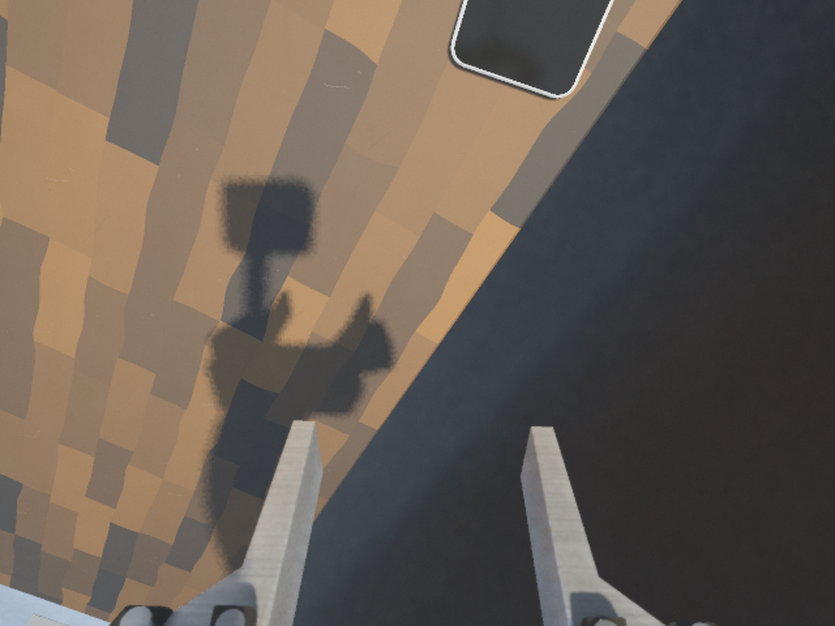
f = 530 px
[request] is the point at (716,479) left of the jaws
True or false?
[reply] False
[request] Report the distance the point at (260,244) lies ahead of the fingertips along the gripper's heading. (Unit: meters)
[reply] Roughly 0.261 m.
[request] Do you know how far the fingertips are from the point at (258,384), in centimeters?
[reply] Around 37.7 cm, I'd say.
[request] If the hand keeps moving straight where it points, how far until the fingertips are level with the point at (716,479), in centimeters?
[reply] 4.6 cm ahead.
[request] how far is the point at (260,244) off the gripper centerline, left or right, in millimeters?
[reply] I'd say 125 mm left.
